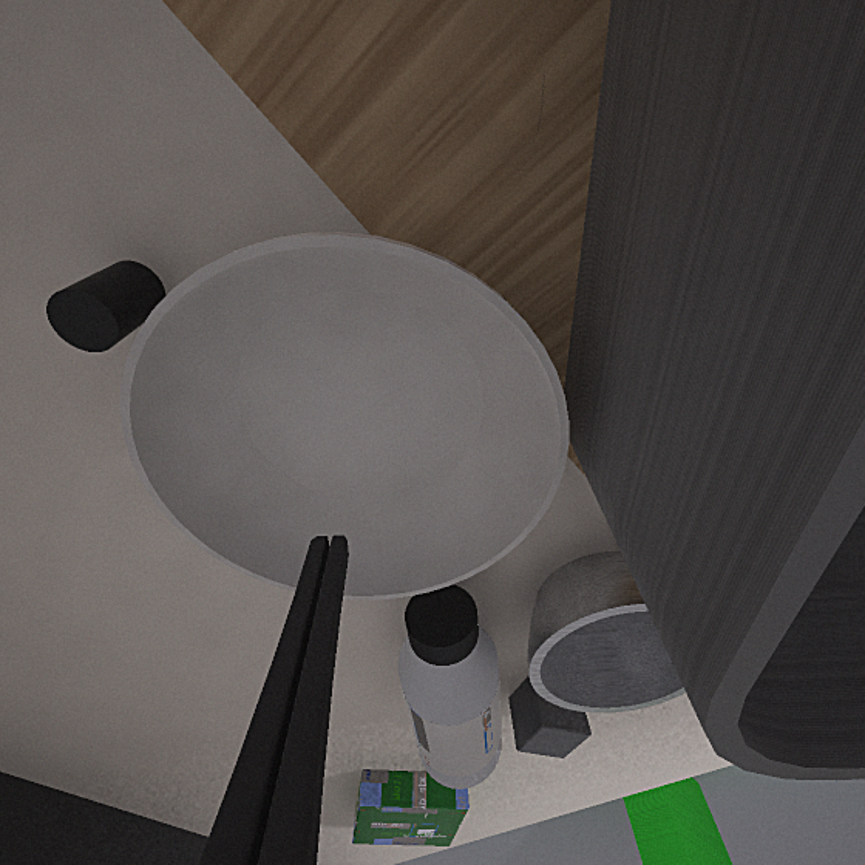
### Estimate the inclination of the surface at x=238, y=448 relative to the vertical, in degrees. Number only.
50

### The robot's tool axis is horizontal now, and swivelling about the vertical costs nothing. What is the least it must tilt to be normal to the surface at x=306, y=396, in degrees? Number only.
90

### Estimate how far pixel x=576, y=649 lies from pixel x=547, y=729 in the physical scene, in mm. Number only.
46

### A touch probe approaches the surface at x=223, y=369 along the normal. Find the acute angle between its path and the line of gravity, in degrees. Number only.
39

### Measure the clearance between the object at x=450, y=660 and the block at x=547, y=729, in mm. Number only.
8

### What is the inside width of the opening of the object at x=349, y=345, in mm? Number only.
117

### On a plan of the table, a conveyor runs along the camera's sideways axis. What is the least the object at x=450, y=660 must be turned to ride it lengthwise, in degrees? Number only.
84

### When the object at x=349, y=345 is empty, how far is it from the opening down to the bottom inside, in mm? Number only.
29

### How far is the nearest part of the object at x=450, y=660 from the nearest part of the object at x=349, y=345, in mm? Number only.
31

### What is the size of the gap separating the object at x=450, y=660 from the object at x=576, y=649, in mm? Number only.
13

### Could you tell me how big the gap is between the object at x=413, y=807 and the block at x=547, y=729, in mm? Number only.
103

